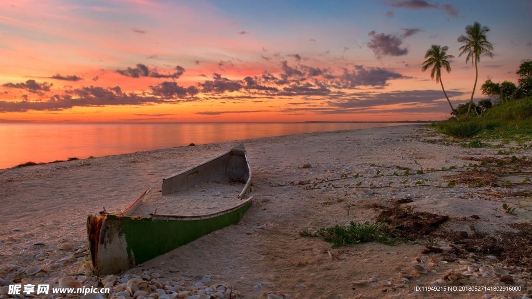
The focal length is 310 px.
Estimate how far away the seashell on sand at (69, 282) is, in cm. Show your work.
Endpoints: (58, 283), (80, 283)
Physical size ≈ 22.9 cm
Size in the image = 80 - 58 = 22 px
Distance from the camera = focal length * physical size / size in the image = 310 * 22.9 / 22 = 322.7 cm
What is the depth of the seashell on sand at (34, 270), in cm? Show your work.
Endpoints: (24, 272), (42, 267)
Physical size ≈ 20.3 cm
Size in the image = sqrt((42 - 24)^2 + (272 - 267)^2) = 19 px
Distance from the camera = focal length * physical size / size in the image = 310 * 20.3 / 19 = 331.2 cm
